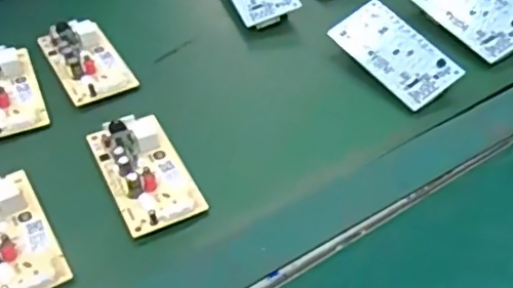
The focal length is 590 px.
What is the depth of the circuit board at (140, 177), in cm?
43.5
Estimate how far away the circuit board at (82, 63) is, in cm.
52.1
